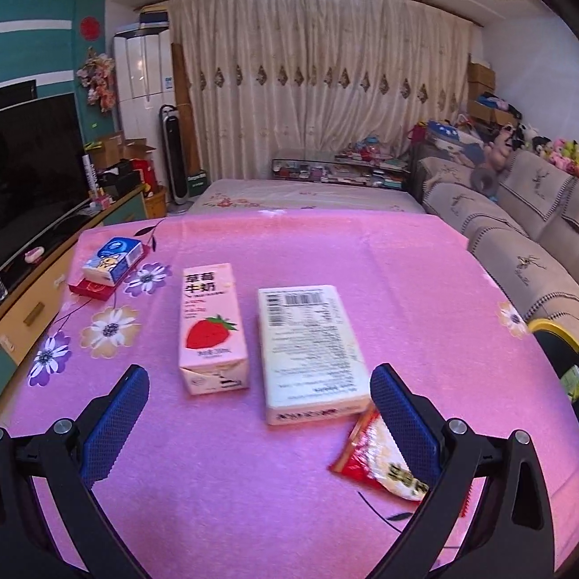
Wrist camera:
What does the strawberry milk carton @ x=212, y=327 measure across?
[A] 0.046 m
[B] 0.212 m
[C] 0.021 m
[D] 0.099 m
A
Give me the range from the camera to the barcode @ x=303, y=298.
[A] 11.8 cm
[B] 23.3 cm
B
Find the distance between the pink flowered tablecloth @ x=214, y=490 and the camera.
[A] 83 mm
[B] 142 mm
B
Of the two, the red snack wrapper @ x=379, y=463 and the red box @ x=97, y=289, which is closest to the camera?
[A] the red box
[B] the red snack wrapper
B
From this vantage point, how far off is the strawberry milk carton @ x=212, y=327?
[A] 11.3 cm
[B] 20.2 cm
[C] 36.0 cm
B
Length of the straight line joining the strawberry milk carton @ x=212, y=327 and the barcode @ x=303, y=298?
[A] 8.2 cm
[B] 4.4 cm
A
